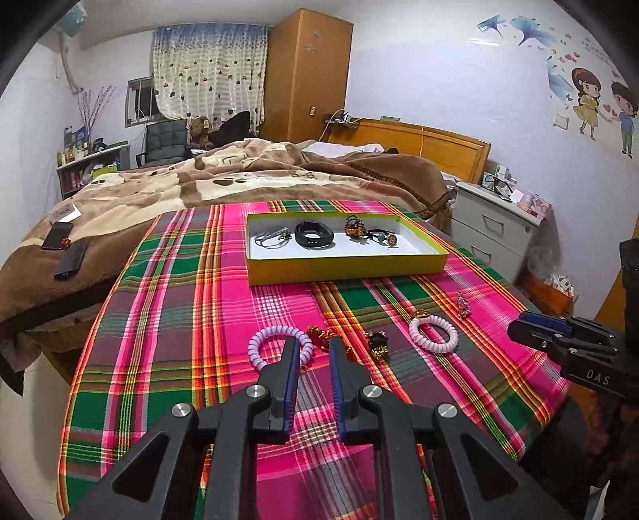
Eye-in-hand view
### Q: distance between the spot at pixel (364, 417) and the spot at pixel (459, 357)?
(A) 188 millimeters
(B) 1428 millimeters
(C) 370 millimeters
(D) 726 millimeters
(A) 188 millimeters

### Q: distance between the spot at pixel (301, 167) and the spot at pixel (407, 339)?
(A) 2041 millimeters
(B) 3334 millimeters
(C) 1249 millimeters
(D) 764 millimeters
(C) 1249 millimeters

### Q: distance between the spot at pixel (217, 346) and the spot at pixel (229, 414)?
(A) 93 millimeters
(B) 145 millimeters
(B) 145 millimeters

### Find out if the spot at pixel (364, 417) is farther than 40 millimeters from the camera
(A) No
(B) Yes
(B) Yes

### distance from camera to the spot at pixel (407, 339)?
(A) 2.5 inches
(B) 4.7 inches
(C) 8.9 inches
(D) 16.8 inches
(C) 8.9 inches

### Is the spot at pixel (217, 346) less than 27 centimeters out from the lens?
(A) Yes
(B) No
(A) Yes

